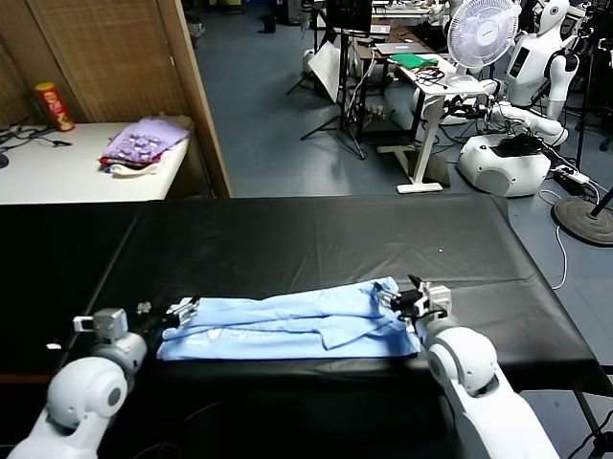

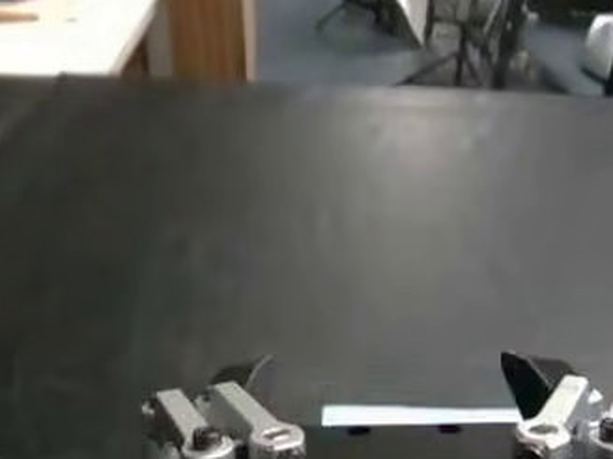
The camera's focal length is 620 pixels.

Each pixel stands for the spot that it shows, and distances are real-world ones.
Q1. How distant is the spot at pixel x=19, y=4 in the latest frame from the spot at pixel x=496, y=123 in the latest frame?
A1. Best guess: 523 mm.

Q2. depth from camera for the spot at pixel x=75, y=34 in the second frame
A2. 683 mm from the camera.

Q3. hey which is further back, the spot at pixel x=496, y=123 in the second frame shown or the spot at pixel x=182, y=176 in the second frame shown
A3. the spot at pixel x=496, y=123 in the second frame shown

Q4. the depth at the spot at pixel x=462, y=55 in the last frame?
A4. The depth is 2301 mm.

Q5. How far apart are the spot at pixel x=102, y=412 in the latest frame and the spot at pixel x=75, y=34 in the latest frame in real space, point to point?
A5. ~522 mm

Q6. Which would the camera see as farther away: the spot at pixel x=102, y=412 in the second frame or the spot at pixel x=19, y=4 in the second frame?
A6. That would be the spot at pixel x=19, y=4 in the second frame.

